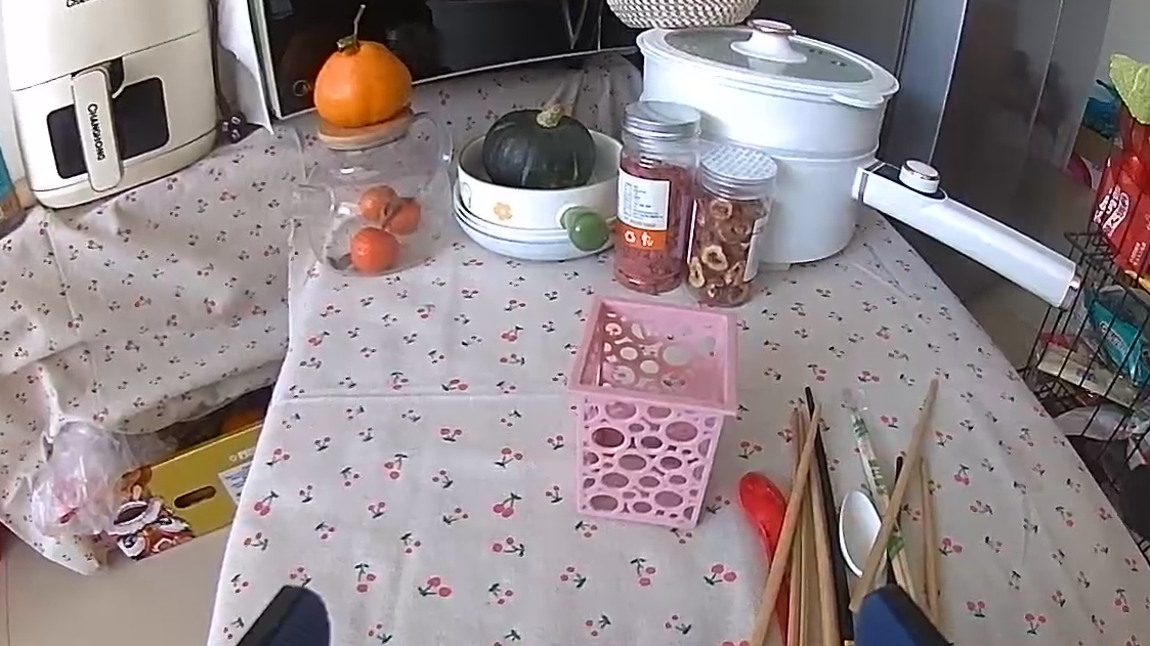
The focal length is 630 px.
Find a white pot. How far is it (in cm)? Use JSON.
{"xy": [802, 100], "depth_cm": 40.8}
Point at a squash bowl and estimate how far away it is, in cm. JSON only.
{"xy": [506, 207], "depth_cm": 48.3}
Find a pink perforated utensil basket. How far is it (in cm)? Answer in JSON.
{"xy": [666, 401], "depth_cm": 27.5}
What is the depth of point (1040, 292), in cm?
40.3
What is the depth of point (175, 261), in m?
0.532
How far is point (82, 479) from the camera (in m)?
0.473
